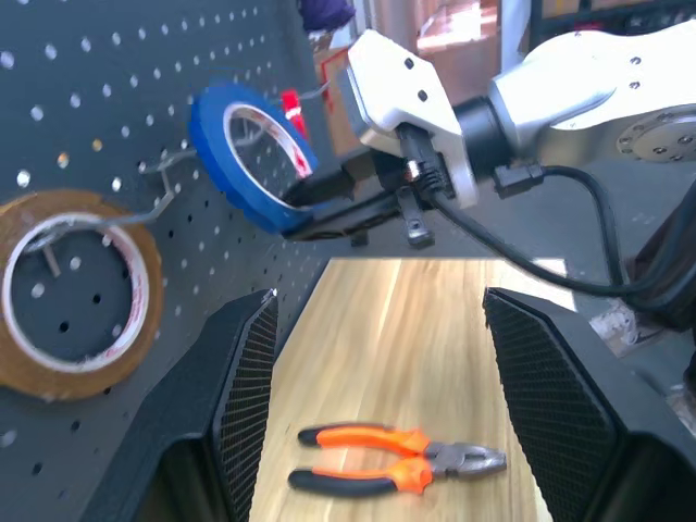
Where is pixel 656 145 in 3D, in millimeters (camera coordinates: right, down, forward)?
(169, -64, 231)

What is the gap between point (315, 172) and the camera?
0.280 metres

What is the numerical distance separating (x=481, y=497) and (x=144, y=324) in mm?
234

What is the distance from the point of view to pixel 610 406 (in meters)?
0.060

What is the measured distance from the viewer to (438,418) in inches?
12.35

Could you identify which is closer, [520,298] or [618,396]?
[618,396]

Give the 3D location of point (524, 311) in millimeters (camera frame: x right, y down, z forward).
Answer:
(35, 10, 85)

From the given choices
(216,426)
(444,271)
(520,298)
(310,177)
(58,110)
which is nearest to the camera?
(216,426)

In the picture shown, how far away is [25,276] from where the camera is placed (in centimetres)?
20.2

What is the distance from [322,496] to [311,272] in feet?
0.890

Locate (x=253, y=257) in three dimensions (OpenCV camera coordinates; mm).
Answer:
(-87, -5, 399)

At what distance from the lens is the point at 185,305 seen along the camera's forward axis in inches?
12.15

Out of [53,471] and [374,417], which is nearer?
[53,471]

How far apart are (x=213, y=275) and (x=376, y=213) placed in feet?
0.513

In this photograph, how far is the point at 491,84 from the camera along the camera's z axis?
0.242 m

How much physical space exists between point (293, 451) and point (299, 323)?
14.9cm

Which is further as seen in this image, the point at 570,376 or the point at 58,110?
the point at 58,110

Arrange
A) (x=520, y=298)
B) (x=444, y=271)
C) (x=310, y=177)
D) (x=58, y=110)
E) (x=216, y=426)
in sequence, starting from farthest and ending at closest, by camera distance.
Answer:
(x=444, y=271)
(x=310, y=177)
(x=58, y=110)
(x=520, y=298)
(x=216, y=426)

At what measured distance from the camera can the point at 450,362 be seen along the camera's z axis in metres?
0.359

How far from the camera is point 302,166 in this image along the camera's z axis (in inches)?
13.36

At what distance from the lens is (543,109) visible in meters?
0.226

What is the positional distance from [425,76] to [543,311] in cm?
18.0

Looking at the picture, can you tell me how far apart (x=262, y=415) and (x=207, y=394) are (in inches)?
0.77
